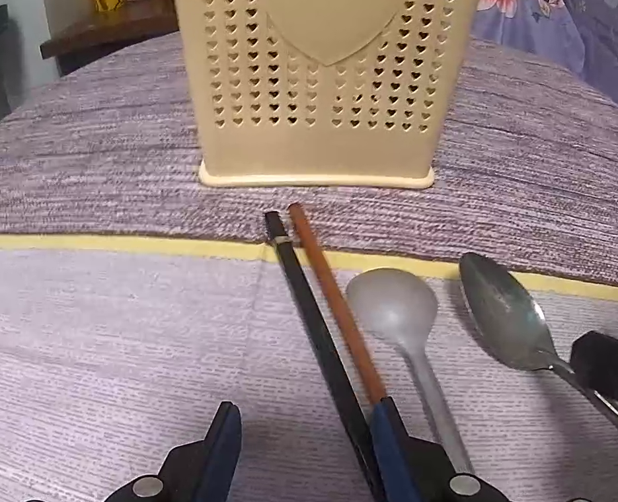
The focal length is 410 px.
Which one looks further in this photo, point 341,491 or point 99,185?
point 99,185

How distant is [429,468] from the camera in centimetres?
7.9

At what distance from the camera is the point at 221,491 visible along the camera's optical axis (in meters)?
0.085

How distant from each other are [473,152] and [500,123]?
0.247ft

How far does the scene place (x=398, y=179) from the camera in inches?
8.59

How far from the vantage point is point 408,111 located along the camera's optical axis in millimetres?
193

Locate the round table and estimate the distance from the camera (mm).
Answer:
(75, 340), 142 mm

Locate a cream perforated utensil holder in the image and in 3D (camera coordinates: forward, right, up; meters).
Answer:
(316,56), at (0.166, 0.004, 0.087)

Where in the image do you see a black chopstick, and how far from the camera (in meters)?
(313,320), 0.149 meters

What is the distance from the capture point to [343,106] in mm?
187

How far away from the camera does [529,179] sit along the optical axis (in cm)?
24.2

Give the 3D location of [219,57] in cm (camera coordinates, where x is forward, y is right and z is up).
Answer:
(16.5, -4.0, 8.8)

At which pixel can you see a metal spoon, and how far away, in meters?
(508, 314), 0.142 meters

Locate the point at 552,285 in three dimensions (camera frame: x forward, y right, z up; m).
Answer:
(0.173, 0.119, -0.013)

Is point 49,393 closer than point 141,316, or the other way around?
point 49,393

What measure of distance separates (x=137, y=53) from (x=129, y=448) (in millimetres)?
460

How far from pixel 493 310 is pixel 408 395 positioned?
0.048 m

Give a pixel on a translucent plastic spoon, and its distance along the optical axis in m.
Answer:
[396, 314], 0.155 m

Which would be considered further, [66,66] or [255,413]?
[66,66]

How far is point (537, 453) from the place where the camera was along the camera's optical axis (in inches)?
4.47

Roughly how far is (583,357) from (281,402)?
0.333 ft

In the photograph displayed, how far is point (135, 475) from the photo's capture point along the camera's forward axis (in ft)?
0.348
